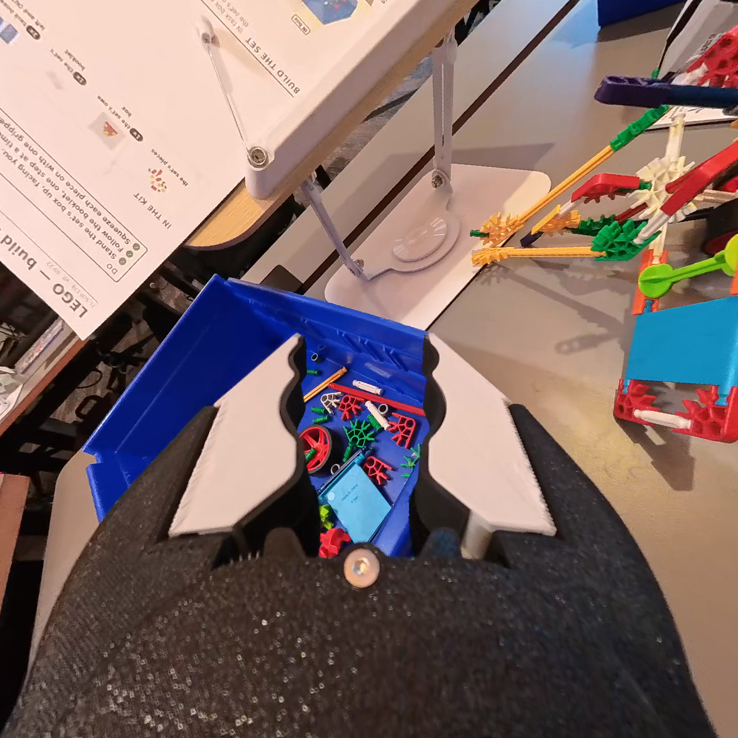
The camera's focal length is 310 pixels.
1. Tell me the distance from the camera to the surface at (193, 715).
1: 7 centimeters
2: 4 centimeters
2
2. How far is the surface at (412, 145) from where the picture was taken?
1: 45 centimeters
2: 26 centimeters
1
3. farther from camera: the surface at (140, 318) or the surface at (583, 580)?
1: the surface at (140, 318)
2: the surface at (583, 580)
1
